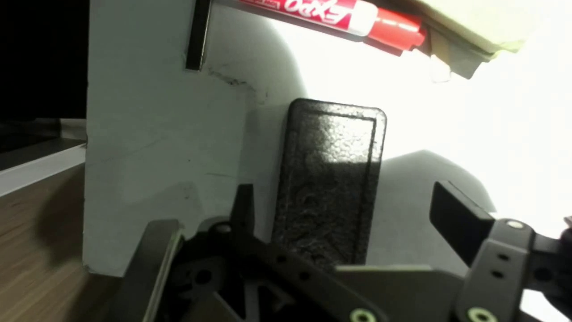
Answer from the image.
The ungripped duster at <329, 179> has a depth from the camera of 7 inches.
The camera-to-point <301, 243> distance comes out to 8 inches.
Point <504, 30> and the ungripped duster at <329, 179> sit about 4 inches from each other.
